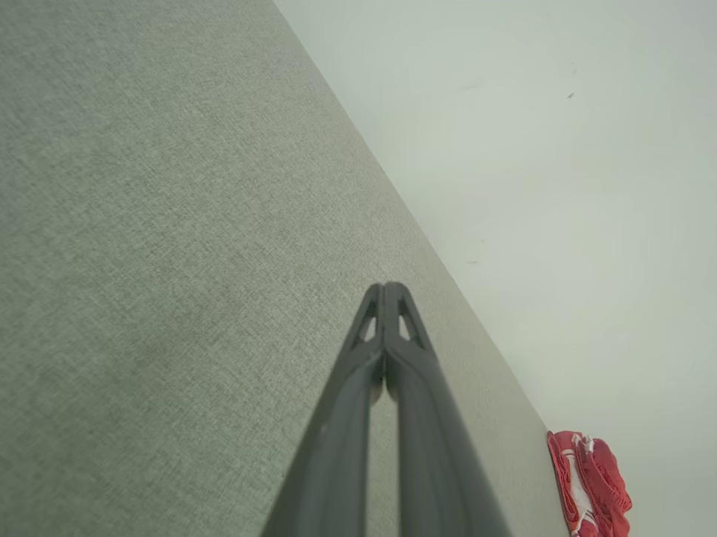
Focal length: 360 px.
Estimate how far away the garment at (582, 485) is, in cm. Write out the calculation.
Physical size ≈ 10.3 cm
Endpoints: (559, 490), (621, 477)
Size in pixels = sqrt((621 - 559)^2 + (490 - 477)^2) = 63 px
Distance from the camera = focal length * physical size / size in pixels = 360 * 10.3 / 63 = 58.9 cm
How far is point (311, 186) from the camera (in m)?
0.327
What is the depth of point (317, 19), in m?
0.515
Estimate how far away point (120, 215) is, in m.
0.163
